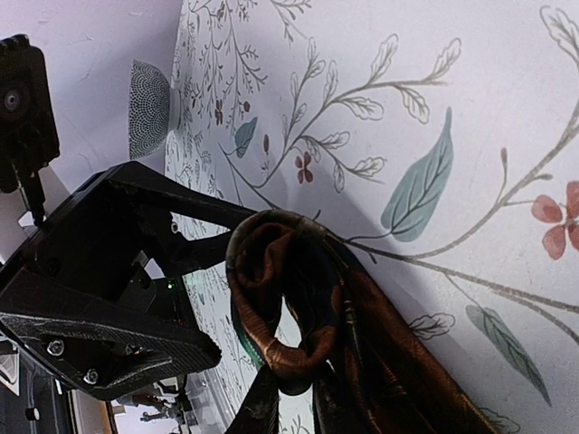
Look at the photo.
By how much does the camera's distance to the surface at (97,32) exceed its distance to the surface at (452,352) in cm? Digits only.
26.3
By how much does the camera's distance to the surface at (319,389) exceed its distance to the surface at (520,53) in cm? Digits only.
2.6
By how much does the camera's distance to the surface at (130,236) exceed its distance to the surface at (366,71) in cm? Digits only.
6.7
